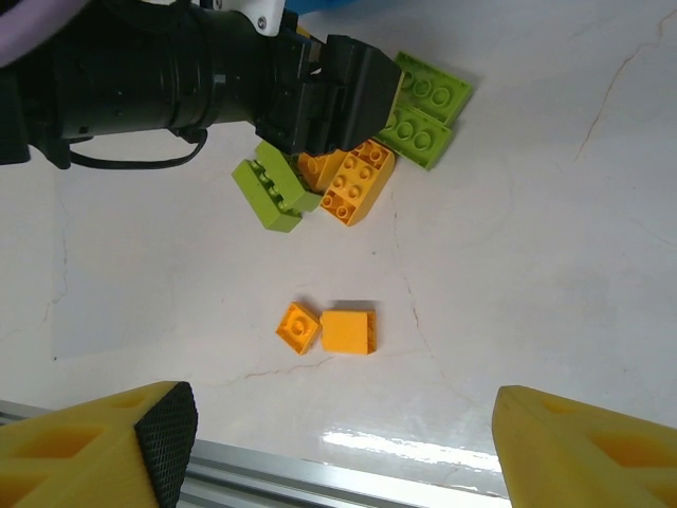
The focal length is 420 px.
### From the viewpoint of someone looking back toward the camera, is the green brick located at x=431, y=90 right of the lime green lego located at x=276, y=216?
no

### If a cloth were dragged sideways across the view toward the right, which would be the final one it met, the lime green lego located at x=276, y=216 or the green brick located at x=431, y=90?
the green brick

